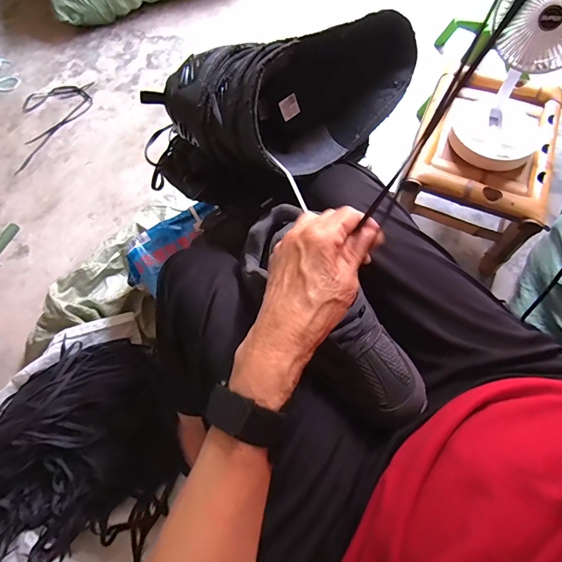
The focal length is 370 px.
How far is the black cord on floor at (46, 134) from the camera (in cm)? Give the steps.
Endpoints: (14, 173), (93, 101)
Physical size ≈ 32.4 cm
Size in the image = √((93 - 14)² + (173 - 101)²) = 107 px
Depth = focal length · physical size / size in the image = 370 · 32.4 / 107 = 112.0 cm
